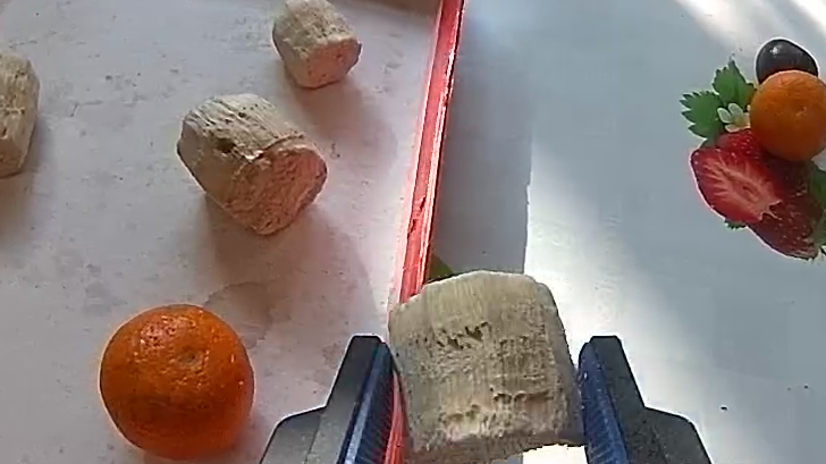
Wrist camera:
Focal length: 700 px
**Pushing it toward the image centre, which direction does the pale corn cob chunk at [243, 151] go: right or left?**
right

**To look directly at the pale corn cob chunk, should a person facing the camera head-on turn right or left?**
right

